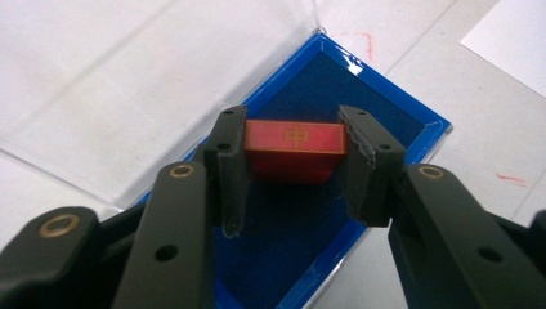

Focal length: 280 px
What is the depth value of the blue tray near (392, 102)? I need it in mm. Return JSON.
{"result_mm": 138}

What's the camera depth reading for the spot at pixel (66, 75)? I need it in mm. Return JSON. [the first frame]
{"result_mm": 169}

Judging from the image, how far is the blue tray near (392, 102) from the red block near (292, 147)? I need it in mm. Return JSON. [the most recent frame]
{"result_mm": 69}

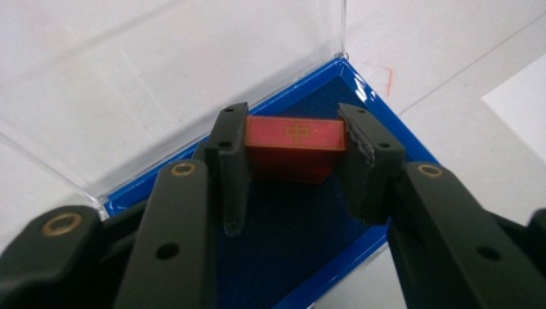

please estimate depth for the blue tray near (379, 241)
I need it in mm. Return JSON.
{"result_mm": 115}

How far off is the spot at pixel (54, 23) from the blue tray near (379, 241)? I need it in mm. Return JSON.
{"result_mm": 211}

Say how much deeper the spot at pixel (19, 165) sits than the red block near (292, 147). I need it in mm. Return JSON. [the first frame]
{"result_mm": 54}

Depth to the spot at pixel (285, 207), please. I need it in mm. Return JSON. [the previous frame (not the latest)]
{"result_mm": 125}

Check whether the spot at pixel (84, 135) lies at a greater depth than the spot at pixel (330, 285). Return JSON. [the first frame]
{"result": true}

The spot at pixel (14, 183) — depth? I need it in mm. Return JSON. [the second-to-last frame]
{"result_mm": 149}

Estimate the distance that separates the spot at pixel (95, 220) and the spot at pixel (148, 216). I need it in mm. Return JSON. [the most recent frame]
{"result_mm": 12}

